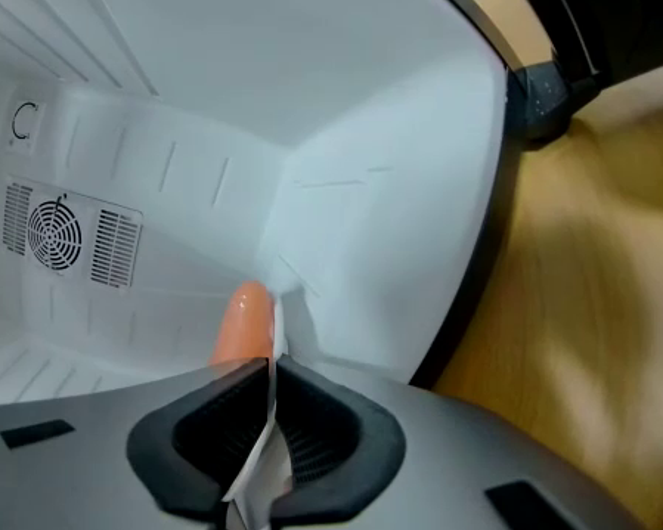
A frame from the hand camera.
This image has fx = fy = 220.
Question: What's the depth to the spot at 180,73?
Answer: 9.9 cm

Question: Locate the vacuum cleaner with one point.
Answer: vacuum cleaner not visible

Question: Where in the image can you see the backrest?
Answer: backrest not found

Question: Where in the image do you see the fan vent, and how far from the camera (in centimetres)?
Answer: 71,236, 13.4 cm

